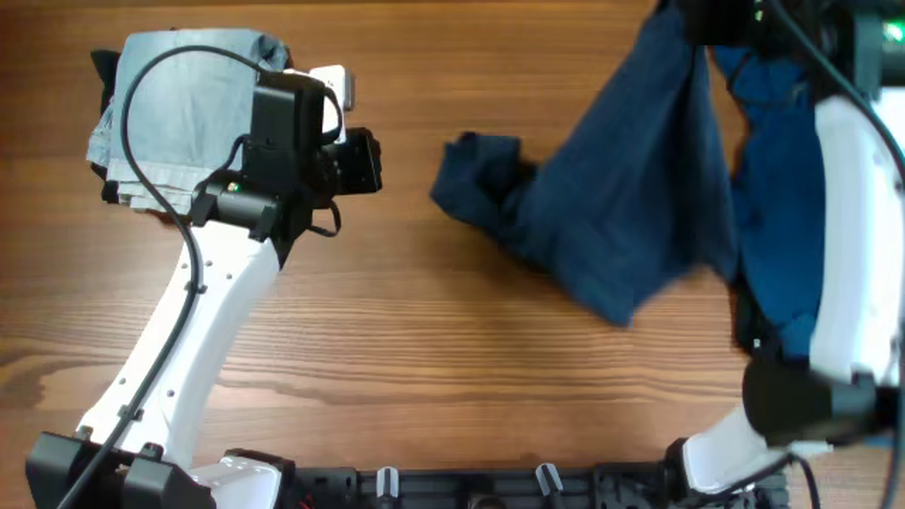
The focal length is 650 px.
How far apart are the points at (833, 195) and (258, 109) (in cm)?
43.9
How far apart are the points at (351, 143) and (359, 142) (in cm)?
1.0
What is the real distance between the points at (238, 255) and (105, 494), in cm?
18.5
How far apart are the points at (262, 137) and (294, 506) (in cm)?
42.1
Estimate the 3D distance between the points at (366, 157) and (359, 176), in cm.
2.2
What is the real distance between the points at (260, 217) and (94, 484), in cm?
22.0
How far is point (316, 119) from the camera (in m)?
0.569
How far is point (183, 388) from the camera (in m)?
0.427
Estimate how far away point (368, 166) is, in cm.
66.3
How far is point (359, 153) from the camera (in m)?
0.661
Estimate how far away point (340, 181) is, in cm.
65.3
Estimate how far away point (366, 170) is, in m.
0.665
